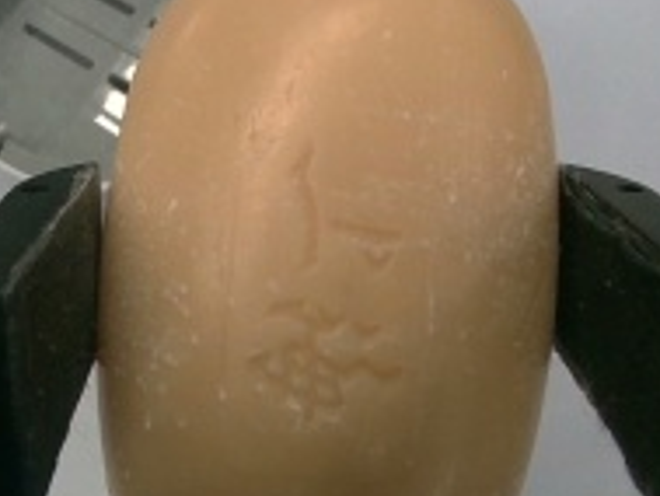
Input: Give the pixel coordinates of the soap.
Output: 330,284
